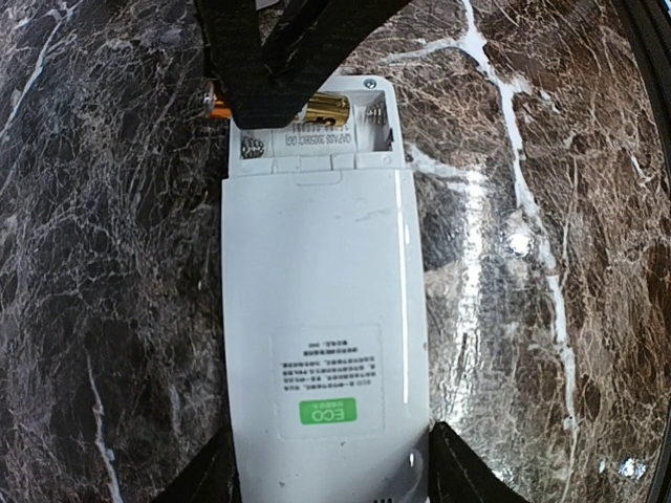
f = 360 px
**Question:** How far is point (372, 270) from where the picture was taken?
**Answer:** Point (372, 270) sits about 94 millimetres away.

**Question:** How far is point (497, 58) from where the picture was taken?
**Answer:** Point (497, 58) sits about 128 millimetres away.

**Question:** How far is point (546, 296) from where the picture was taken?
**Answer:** Point (546, 296) sits about 110 millimetres away.

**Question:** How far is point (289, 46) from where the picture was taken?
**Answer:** Point (289, 46) sits about 82 millimetres away.

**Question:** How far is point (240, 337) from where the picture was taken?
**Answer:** Point (240, 337) sits about 92 millimetres away.

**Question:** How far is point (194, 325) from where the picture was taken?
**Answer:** Point (194, 325) sits about 108 millimetres away.

